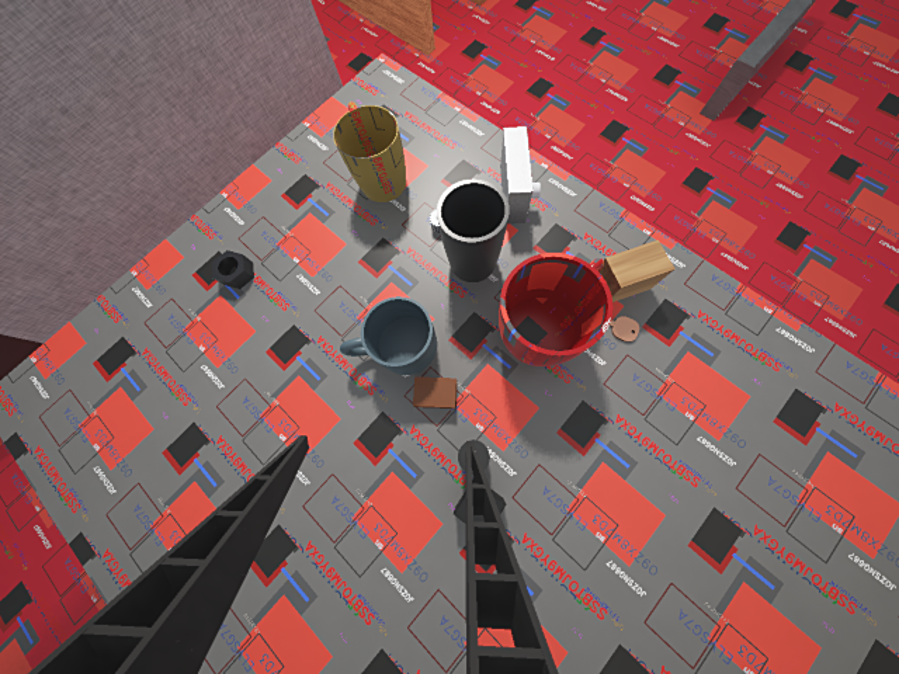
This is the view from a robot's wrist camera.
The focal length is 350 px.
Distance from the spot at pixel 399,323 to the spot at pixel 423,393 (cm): 8.8 centimetres
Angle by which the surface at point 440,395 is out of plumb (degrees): 90 deg
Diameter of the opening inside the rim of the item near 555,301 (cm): 8.8 centimetres
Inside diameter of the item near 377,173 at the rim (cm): 7.0 centimetres
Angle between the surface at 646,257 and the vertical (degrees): 90 deg
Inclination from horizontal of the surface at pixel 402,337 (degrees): 0 deg
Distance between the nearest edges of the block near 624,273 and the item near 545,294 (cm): 1.0 centimetres
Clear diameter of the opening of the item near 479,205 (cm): 6.0 centimetres
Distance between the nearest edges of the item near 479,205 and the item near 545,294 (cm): 3.2 centimetres
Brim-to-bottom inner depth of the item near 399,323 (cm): 5.3 centimetres
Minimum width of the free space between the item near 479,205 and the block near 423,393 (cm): 11.5 centimetres
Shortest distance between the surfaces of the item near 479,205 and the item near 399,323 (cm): 6.0 centimetres
